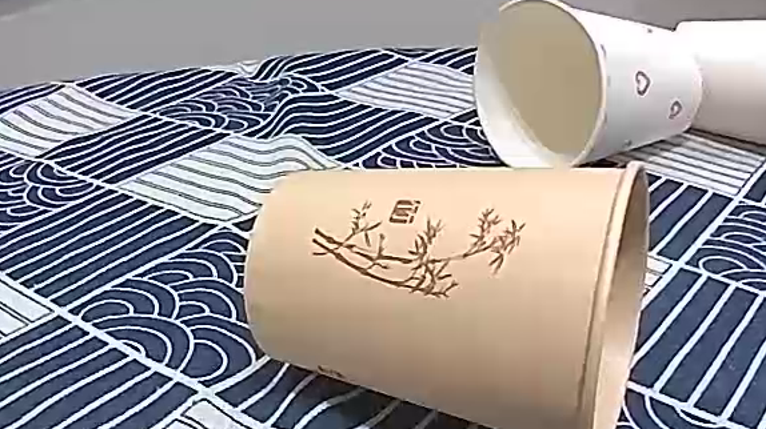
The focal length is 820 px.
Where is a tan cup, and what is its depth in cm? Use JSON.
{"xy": [482, 295], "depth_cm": 15.8}
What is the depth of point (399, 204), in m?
0.175
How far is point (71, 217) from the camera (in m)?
0.326
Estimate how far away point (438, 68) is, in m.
0.454
